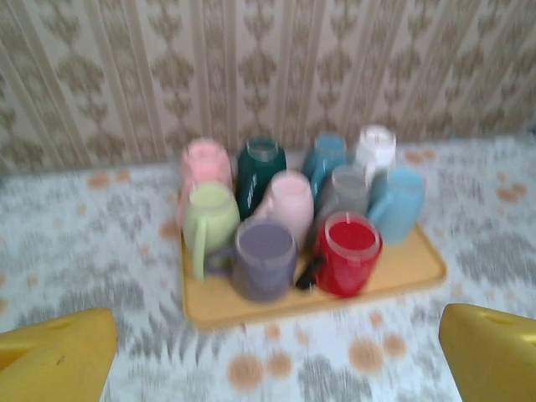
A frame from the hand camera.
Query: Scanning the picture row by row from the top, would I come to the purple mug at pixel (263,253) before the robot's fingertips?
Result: Yes.
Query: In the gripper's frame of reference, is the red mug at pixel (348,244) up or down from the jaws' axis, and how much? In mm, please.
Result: The gripper's vertical error to the red mug at pixel (348,244), expressed in its own frame, is 152mm down.
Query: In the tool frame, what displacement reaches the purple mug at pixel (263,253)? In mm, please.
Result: Using the gripper's own axes, the move from the fingertips to the purple mug at pixel (263,253) is 12mm left, 151mm down and 250mm forward.
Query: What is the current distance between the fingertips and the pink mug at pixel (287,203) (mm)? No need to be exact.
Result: The pink mug at pixel (287,203) is 334mm away.
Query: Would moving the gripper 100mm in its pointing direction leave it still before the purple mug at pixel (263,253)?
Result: Yes.
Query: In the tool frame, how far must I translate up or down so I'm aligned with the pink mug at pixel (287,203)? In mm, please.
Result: The up/down move of the end effector in its own frame that lines it up with the pink mug at pixel (287,203) is 116mm down.
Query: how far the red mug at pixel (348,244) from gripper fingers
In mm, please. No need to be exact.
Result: About 322mm.
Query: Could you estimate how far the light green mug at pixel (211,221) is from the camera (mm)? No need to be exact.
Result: It's about 402mm away.
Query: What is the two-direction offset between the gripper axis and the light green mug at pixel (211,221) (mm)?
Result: It's 76mm left and 126mm down in the gripper's frame.
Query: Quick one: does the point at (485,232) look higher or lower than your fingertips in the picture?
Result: In the picture, the point at (485,232) appears higher than the fingertips.
